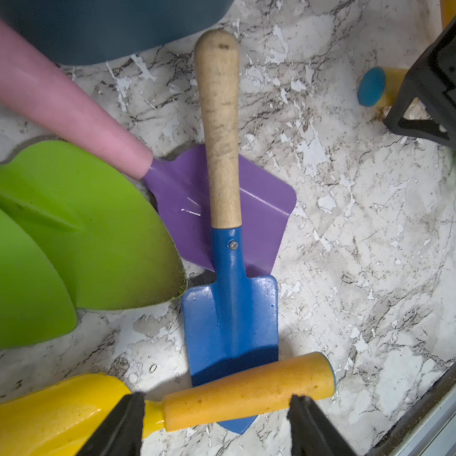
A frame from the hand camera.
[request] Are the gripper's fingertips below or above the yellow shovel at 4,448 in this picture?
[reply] Above.
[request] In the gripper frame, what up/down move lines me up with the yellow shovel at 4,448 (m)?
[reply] 0.035 metres down.
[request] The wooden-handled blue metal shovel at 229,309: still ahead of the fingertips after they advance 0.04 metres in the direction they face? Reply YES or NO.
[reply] YES.
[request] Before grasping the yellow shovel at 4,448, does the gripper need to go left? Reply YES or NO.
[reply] YES.
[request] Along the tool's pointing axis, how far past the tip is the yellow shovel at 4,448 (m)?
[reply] 0.007 metres.
